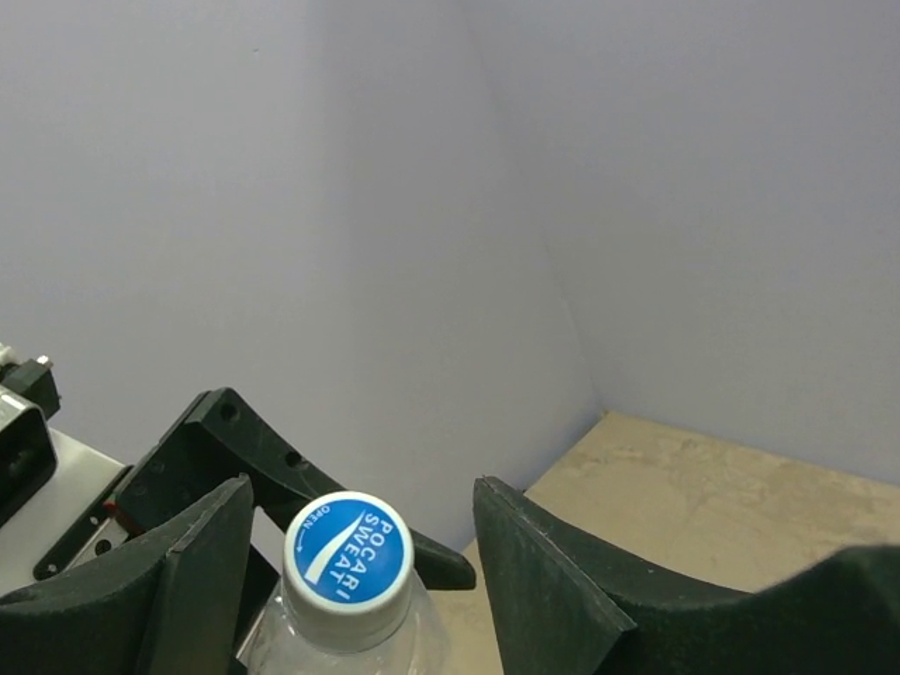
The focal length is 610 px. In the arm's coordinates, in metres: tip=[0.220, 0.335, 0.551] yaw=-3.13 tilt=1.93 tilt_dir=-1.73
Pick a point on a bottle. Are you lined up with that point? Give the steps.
Bottle: at (350, 619)
Going straight down, the gripper lands at: (369, 507)
Error right in the image ≈ -0.010 m
Error up in the image ≈ -0.020 m
Image right, in the arm's axes = (cos(yaw), sin(yaw)) = (cos(-3.13), sin(-3.13)) = (-1.000, -0.012)
Image up, in the arm's axes = (-sin(yaw), cos(yaw)) = (0.012, -1.000)
Move = error right × image right + error up × image up = -0.010 × (-1.000, -0.012) + (-0.020) × (0.012, -1.000) = (0.010, 0.020) m
Target = tip + move = (0.220, 0.335) + (0.010, 0.020) = (0.230, 0.355) m
Distance to move = √(0.010² + 0.020²) = 0.022 m
Lined up (within 0.02 m)? 0.022 ≥ 0.02, so no
